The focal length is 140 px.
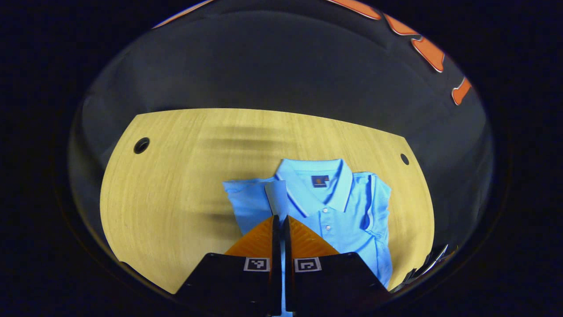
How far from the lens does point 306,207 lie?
0.23 metres

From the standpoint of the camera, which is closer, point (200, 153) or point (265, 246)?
point (265, 246)

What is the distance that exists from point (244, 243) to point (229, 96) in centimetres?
35.4

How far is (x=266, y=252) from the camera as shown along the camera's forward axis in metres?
0.08

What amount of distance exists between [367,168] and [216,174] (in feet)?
1.18

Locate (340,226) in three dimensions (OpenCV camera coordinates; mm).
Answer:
(111, 145, 221)

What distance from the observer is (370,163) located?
0.34 metres

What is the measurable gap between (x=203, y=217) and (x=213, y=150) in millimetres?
154

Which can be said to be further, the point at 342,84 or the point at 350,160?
the point at 350,160

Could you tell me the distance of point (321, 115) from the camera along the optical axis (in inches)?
15.64

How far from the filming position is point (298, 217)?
0.711ft

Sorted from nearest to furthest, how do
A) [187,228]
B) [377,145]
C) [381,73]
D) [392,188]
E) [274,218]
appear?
[274,218] < [187,228] < [381,73] < [392,188] < [377,145]

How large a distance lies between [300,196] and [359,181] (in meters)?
0.15

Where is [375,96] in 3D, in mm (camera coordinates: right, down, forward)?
(263, -198, 293)

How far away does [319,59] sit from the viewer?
21.3 centimetres

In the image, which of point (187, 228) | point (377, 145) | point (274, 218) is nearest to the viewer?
point (274, 218)

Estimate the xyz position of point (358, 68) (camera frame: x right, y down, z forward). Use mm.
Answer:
(171, -228, 218)

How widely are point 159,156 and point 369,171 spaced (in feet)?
1.71

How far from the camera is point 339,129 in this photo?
1.284 feet

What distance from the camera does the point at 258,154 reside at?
0.29 meters

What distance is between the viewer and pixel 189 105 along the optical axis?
317 mm

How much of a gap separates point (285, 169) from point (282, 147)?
6.8 centimetres

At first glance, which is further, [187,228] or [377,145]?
[377,145]
